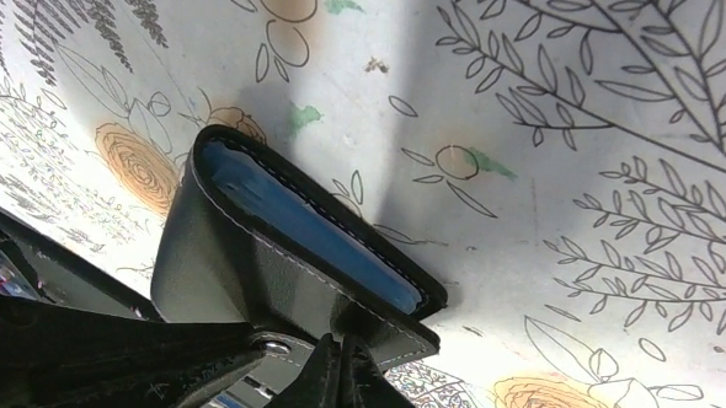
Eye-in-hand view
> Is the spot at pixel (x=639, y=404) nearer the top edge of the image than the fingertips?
No.
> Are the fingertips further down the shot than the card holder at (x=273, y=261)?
Yes.
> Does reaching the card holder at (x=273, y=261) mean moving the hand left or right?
Left.
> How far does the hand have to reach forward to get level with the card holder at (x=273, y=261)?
0.6cm.
